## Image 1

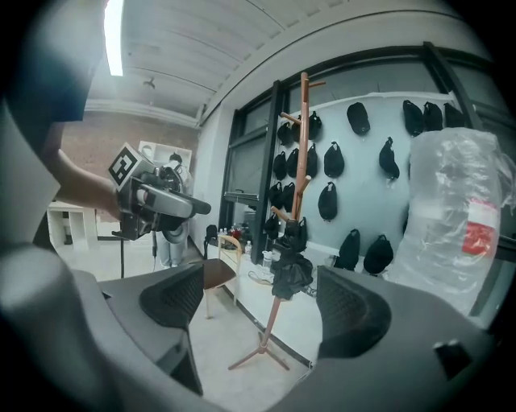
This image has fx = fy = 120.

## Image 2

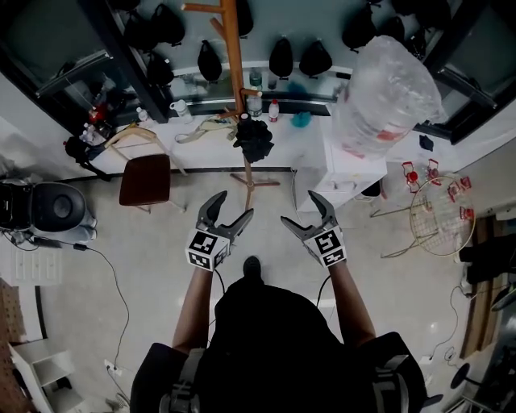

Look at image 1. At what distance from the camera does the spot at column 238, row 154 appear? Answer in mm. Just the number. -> 1675
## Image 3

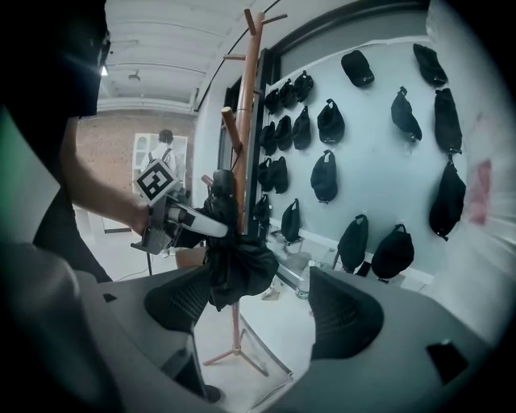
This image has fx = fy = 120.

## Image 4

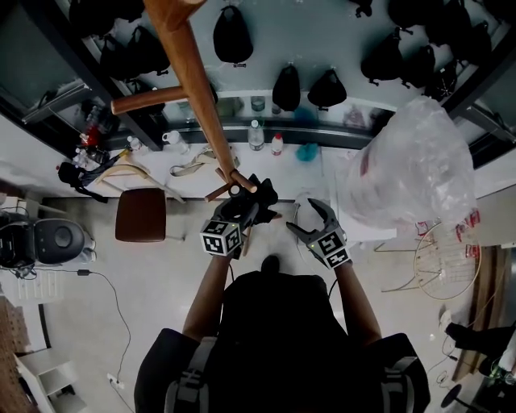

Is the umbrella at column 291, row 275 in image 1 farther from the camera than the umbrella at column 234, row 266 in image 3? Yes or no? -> yes
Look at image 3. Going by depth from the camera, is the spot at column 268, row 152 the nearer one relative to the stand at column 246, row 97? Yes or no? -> no
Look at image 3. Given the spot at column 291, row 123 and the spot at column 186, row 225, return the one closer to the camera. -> spot at column 186, row 225
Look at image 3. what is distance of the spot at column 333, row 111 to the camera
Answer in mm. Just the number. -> 470
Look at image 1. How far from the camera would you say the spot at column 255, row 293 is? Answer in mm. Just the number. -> 902
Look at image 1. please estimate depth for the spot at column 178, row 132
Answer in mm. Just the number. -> 2075
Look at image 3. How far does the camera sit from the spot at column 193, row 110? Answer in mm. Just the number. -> 1929
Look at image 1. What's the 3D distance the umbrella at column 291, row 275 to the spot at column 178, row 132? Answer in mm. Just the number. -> 3080
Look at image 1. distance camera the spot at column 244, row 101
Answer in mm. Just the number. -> 1586
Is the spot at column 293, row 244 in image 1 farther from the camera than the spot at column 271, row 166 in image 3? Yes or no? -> no
